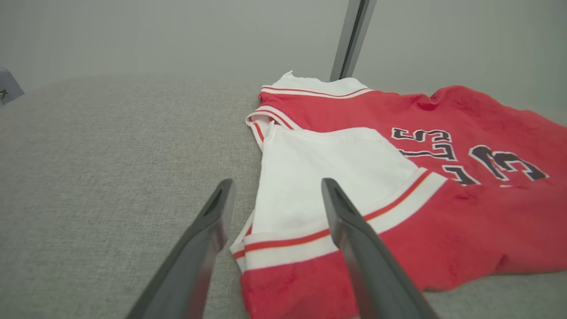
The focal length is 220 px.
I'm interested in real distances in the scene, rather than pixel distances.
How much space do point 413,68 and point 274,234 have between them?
73.9 cm

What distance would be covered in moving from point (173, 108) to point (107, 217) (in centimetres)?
14.0

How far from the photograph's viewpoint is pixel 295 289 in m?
0.108

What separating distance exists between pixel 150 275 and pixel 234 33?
1.995 ft

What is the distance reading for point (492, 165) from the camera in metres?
0.197

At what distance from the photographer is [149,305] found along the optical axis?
0.052 m

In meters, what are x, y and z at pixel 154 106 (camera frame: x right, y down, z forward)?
(-0.144, -0.070, 0.238)

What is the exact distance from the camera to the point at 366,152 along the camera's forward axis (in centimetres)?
18.0

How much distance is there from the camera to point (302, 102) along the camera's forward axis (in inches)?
9.78

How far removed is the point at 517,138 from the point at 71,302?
0.418 m

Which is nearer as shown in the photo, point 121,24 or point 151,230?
point 151,230

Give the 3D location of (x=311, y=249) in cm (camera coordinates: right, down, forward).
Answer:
(1.6, 4.5, 12.1)

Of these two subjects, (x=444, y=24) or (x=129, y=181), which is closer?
(x=129, y=181)

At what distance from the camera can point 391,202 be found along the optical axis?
149mm

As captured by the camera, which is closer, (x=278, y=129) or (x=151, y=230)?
(x=151, y=230)

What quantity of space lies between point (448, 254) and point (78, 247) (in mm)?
219

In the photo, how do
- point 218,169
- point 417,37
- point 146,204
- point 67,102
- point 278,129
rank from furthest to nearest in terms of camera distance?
1. point 417,37
2. point 67,102
3. point 278,129
4. point 218,169
5. point 146,204

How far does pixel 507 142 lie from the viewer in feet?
0.768

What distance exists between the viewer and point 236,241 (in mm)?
132

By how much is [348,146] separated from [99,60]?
74.3 centimetres

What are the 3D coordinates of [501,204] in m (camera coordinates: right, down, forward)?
(0.160, 0.026, 0.152)

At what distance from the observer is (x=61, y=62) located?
567 millimetres

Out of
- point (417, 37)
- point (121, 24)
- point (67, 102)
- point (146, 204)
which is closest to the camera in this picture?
point (146, 204)
